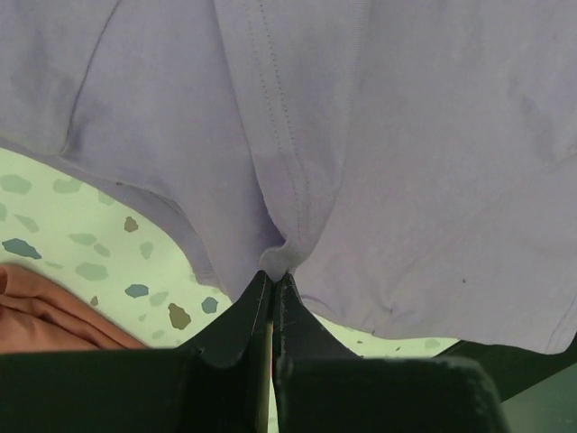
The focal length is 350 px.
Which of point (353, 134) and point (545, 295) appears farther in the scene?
point (545, 295)

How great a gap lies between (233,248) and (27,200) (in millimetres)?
125

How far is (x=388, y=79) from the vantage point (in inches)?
7.53

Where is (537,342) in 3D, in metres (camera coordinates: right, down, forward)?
(0.221, 0.112, 0.316)

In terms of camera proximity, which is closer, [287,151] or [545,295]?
[287,151]

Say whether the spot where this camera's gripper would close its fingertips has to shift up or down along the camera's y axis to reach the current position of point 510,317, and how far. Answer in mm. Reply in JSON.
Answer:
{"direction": "down", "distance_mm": 60}

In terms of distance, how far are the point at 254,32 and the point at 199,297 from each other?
0.578ft

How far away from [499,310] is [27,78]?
359 millimetres

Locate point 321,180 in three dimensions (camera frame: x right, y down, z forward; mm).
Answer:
(12, -18, 163)

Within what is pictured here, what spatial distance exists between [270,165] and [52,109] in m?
0.110

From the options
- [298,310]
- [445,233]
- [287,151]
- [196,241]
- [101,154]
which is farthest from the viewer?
[445,233]

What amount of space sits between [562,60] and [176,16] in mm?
212

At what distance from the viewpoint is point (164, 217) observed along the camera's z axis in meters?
0.215

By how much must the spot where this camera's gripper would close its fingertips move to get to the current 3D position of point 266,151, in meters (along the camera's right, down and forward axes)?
(-0.006, -0.058, 0.024)

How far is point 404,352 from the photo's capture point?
1.017 feet

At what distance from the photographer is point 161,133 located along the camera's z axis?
189mm

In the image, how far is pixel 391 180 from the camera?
0.730ft

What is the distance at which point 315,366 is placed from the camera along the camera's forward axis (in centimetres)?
3.3

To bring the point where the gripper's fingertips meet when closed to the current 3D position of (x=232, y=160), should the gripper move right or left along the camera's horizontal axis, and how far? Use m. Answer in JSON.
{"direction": "left", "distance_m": 0.026}

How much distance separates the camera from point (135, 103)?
0.592 ft

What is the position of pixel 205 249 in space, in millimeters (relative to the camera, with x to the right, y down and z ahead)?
(-58, 19, 228)

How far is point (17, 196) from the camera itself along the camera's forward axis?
200 mm

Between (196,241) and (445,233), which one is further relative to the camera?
(445,233)

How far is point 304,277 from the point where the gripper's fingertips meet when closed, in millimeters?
105

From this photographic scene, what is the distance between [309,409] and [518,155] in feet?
0.815

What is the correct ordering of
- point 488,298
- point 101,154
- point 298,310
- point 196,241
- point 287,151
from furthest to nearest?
1. point 488,298
2. point 196,241
3. point 101,154
4. point 287,151
5. point 298,310

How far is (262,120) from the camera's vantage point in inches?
6.76
